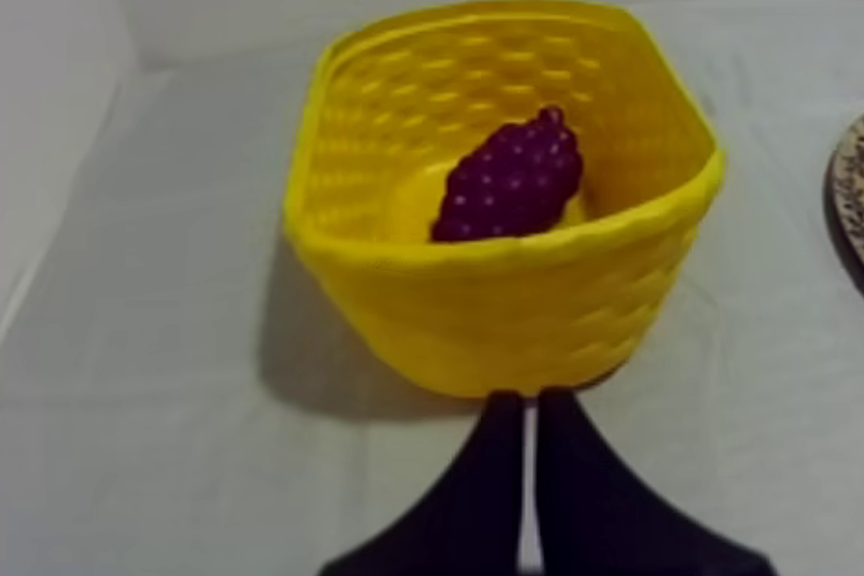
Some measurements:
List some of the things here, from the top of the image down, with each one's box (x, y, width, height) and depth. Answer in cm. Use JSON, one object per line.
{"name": "yellow basket", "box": [283, 0, 440, 396], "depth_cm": 45.1}
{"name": "purple grape bunch", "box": [431, 106, 152, 137], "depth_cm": 40.6}

